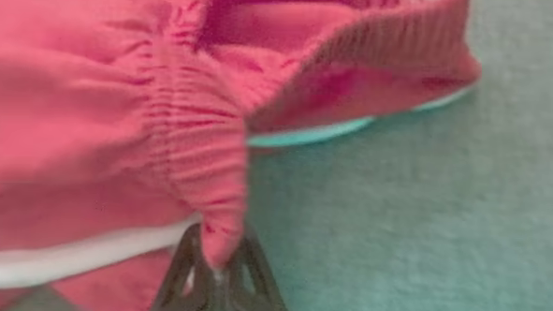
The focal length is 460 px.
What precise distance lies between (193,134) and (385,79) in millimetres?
59

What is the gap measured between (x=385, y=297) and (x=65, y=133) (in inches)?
3.41

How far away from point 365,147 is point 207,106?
0.180 ft

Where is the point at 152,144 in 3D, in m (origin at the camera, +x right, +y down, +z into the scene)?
(-0.028, -0.002, 0.100)

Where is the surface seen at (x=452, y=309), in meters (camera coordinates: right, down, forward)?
(0.041, 0.036, 0.110)

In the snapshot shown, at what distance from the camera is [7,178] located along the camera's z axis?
0.341ft

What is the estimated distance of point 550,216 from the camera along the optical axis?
0.385 feet

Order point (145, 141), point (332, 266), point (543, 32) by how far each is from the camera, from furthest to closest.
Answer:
point (543, 32) > point (332, 266) > point (145, 141)

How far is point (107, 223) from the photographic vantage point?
0.378 ft

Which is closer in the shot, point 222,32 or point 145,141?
point 145,141

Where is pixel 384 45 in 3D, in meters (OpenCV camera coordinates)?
(0.025, -0.026, 0.118)

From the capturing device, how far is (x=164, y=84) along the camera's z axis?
0.345ft

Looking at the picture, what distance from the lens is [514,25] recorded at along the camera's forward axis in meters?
0.152

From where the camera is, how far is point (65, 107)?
10.6 centimetres

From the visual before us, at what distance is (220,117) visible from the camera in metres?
0.102

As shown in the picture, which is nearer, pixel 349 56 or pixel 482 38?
pixel 349 56

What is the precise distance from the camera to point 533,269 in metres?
0.112

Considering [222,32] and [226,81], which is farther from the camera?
[222,32]

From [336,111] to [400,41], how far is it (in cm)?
2.4

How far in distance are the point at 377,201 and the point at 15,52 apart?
101mm

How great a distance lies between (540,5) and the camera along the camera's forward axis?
155mm

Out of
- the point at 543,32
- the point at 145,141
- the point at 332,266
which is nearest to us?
the point at 145,141
